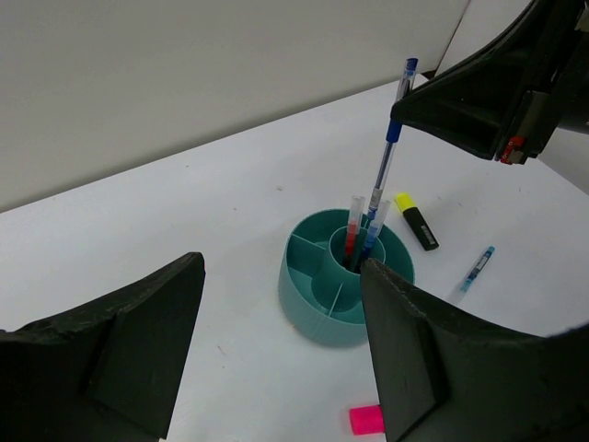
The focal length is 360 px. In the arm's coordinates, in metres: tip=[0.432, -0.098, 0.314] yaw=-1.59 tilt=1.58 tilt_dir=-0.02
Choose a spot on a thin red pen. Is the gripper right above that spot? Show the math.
Thin red pen: at (352, 235)
Going straight down, the gripper lands at: (248, 419)
Offset right in the image ≈ 0.094 m
Offset up in the image ≈ 0.162 m
Image right, in the arm's axes = (cos(yaw), sin(yaw)) = (cos(-1.59), sin(-1.59)) = (-0.019, -1.000)
Image up, in the arm's axes = (-sin(yaw), cos(yaw)) = (1.000, -0.019)
Move = offset right × image right + offset up × image up = 0.094 × (-0.019, -1.000) + 0.162 × (1.000, -0.019) = (0.160, -0.097) m
Goal = tip + move = (0.432, -0.098) + (0.160, -0.097) = (0.592, -0.195) m
Length of the move = √(0.160² + (-0.097)²) = 0.187 m
Lined up (within 0.02 m)? 0.187 ≥ 0.02, so no
